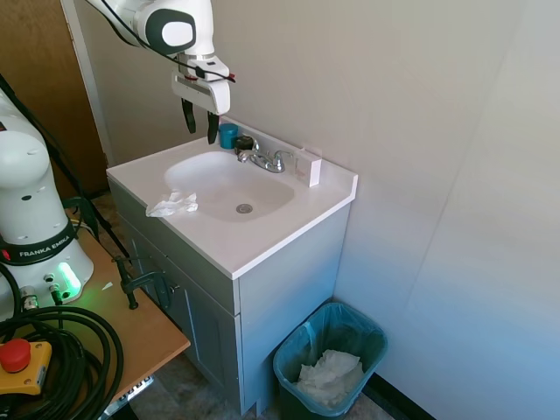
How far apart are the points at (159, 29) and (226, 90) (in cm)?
18.7
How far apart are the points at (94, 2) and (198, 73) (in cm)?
23.0
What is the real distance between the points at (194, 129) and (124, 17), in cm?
31.4
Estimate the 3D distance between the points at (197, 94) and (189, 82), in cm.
3.8
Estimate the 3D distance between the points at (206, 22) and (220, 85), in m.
0.131
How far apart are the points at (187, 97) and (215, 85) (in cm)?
12.9
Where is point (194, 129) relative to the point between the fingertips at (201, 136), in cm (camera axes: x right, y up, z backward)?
-2.4, 2.4, -2.1
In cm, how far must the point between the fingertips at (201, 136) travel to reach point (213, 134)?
5.8
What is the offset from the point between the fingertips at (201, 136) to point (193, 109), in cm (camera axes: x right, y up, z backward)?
-1.9, 7.1, 1.0
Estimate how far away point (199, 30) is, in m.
0.747
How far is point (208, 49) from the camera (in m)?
0.786
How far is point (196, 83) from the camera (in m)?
0.833
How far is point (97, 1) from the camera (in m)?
0.678
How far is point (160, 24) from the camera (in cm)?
67.2
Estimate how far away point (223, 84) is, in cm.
79.8
